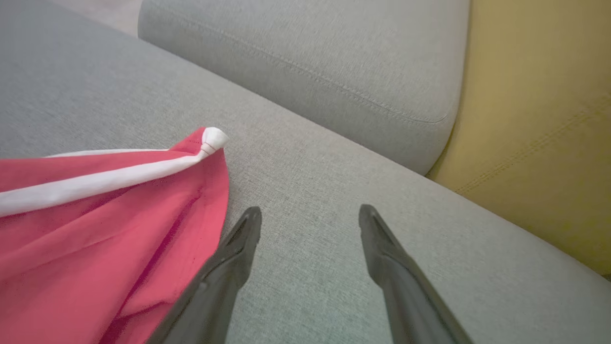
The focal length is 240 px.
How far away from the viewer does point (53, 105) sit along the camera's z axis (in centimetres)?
20.8

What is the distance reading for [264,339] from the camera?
0.14 m

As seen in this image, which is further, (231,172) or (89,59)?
(89,59)

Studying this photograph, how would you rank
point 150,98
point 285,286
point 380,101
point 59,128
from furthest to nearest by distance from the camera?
1. point 380,101
2. point 150,98
3. point 59,128
4. point 285,286

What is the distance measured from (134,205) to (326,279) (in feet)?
0.44

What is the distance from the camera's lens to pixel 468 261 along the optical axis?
0.659ft

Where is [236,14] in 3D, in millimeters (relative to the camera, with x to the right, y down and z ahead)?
(-103, -237, 383)

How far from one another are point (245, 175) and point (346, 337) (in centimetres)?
14.1

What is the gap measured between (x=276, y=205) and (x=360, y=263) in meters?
0.08

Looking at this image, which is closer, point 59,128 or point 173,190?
point 173,190

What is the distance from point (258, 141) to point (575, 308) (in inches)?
13.19

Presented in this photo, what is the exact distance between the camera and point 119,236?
0.446 ft

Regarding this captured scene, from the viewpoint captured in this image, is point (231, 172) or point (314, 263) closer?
point (314, 263)

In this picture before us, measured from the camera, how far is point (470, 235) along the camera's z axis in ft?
0.72

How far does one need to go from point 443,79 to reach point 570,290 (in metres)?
0.32

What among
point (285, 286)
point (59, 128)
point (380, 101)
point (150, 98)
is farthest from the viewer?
point (380, 101)

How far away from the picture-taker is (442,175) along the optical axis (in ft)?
1.24

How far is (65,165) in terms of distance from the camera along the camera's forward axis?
139mm

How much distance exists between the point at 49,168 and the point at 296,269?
161 millimetres

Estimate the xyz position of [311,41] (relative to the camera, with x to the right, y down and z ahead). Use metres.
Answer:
(0.009, -0.190, 0.373)

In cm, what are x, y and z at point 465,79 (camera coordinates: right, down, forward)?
(26.9, -15.5, 41.7)

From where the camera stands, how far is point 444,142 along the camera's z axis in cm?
37.2

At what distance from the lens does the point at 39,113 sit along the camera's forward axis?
0.20 meters
